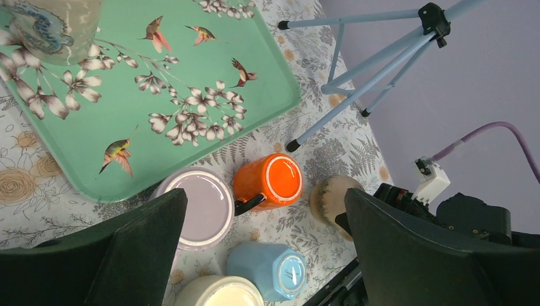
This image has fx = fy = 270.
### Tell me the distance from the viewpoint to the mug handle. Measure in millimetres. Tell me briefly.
408 millimeters or so.

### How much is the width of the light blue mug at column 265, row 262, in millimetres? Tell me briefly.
Just about 64 millimeters.

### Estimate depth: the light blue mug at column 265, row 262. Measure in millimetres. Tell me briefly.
Somewhere near 356 millimeters.

